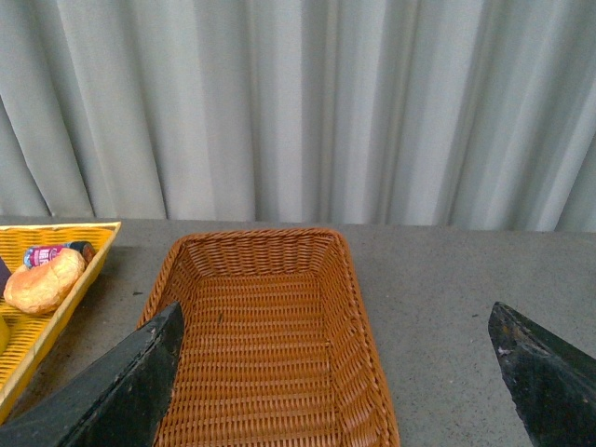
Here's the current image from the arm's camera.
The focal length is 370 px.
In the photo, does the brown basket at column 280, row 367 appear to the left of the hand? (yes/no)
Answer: Yes
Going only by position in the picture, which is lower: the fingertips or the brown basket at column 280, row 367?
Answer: In the picture, the brown basket at column 280, row 367 appears lower than the fingertips.
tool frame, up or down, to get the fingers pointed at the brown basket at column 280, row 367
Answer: You'd move down.
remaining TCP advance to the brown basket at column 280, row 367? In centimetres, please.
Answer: 20.0 cm or so.
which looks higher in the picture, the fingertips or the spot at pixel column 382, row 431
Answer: The fingertips are higher in the picture.
